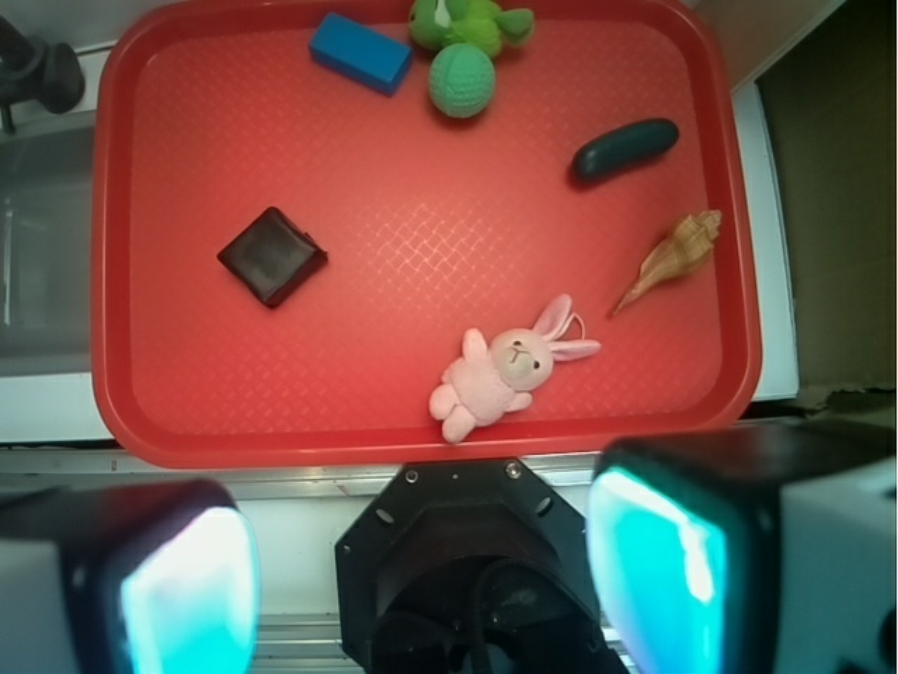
- With zero at the image's left edge, would a horizontal ruler reading at the green plush turtle at [469, 25] exceed one at the seashell at [671, 257]?
= no
- If the image is rotated 180 degrees, which side of the green knitted ball at [460, 79] does the black block at [271, 254] end up on: left or right?
= right
- To slide the green knitted ball at [460, 79] away from the seashell at [671, 257], which way do I push it, left or right, from the camera's view?
= left
- If I want a cropped picture showing the pink bunny at [503, 371] without the blue block at [361, 52], should I cut from the right or left side?
= left
- Suppose the blue block at [361, 52] and the pink bunny at [503, 371] swapped spots. In the image, which side of the blue block at [361, 52] would the pink bunny at [503, 371] then be on: right or left?
= left
- Which half of the picture would contain the black block at [271, 254], left or right, after a flip that keeps the left and right edges where they are?
= left
